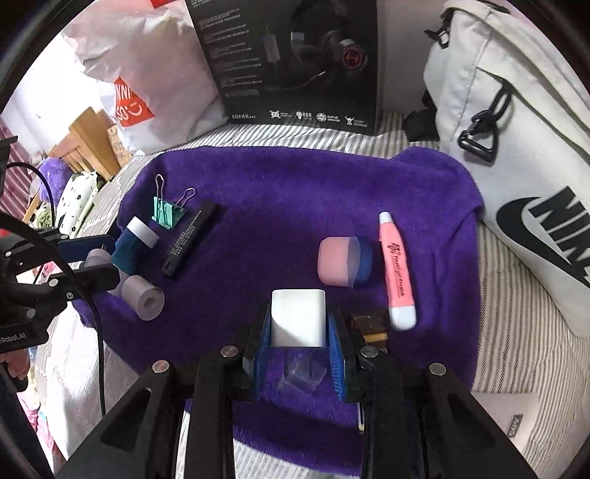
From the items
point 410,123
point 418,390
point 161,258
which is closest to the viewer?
point 418,390

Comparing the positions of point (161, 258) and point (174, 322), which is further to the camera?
point (161, 258)

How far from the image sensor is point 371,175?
16.7 centimetres

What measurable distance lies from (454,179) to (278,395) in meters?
0.197

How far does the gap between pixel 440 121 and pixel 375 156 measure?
0.085 meters

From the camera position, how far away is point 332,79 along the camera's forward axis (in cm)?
18.8

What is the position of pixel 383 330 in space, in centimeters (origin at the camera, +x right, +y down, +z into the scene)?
(5.0, 4.8, 12.4)

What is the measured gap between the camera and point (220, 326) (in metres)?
0.150

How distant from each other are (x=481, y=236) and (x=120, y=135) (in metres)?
0.560

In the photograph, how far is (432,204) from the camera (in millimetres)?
152

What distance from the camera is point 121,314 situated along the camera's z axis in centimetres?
16.3

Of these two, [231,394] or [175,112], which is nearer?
[231,394]

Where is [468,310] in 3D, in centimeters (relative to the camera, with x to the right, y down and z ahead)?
(10.0, 3.6, 10.4)

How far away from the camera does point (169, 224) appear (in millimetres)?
199

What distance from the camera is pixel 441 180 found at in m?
0.144

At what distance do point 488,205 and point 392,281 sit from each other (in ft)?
0.354

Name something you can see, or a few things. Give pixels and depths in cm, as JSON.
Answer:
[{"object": "pink pen", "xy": [396, 268], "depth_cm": 13.9}, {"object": "white charger block", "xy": [298, 316], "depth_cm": 10.3}]

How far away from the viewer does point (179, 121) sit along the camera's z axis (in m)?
0.250
